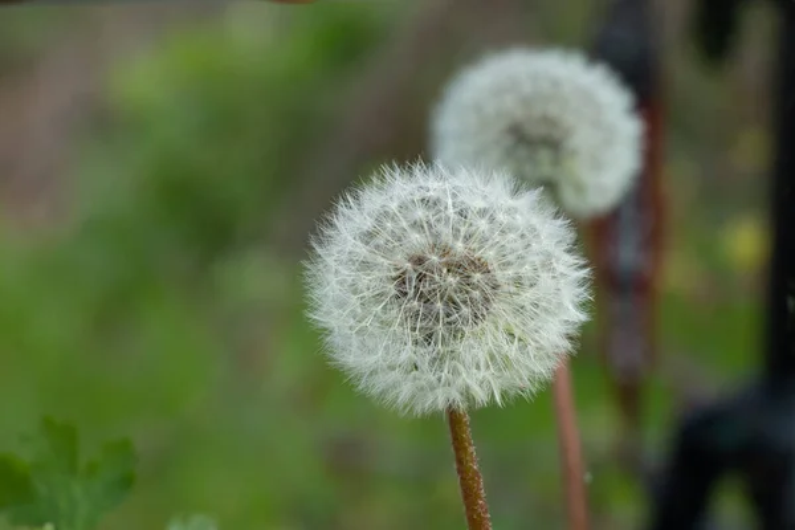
the fluffy white seed sphere at x=447, y=289 depth value: 24.5 cm.
the serrated green leaf at x=110, y=475 depth: 25.8 cm.
viewer distance to pixel x=514, y=274: 25.6 cm.
true distance the serrated green leaf at x=110, y=475 to the fluffy white seed sphere at x=447, y=289: 6.5 cm.
pixel x=468, y=253 depth value: 25.2 cm.
distance camera to pixel x=451, y=192: 25.7 cm.
